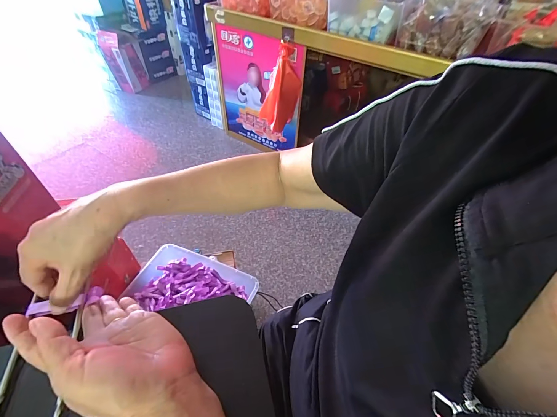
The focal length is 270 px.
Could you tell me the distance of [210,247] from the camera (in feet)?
4.09

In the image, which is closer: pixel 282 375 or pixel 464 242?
pixel 464 242

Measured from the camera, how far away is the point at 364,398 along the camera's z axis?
0.23 meters

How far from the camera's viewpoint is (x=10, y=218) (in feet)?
1.23

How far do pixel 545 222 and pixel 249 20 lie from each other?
1.52m

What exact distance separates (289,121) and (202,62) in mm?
815

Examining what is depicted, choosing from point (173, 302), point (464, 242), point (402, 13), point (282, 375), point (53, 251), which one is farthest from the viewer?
point (402, 13)

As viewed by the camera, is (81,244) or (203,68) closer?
(81,244)

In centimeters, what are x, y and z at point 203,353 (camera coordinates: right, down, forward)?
(-7.5, 14.4, 26.8)

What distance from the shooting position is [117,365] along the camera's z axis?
0.18m

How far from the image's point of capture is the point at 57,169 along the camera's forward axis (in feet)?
5.31

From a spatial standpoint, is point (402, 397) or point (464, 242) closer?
point (464, 242)

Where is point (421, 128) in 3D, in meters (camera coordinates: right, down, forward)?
(0.102, -0.058, 0.192)

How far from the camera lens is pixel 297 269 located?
3.886 feet

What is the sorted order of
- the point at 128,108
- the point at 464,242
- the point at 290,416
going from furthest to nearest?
the point at 128,108, the point at 290,416, the point at 464,242

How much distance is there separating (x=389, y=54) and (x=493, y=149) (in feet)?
3.69

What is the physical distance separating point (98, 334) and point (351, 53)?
1329mm

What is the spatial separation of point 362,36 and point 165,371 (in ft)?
4.46

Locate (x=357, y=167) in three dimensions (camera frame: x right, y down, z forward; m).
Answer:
(0.077, -0.040, 0.260)

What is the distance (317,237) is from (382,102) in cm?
110.8

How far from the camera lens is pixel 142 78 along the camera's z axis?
244.5 centimetres

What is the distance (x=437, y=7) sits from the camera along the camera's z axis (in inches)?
39.57

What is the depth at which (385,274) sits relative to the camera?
0.725 feet
